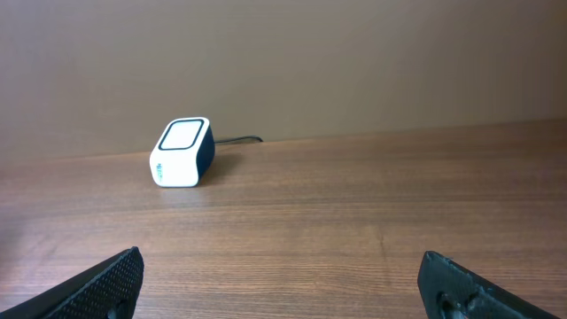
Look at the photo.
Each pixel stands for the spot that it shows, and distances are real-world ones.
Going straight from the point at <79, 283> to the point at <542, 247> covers 39.6cm.
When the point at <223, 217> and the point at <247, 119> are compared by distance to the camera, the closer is the point at <223, 217>.
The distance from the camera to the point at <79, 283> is 6.8cm.
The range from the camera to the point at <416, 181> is 42.7cm.
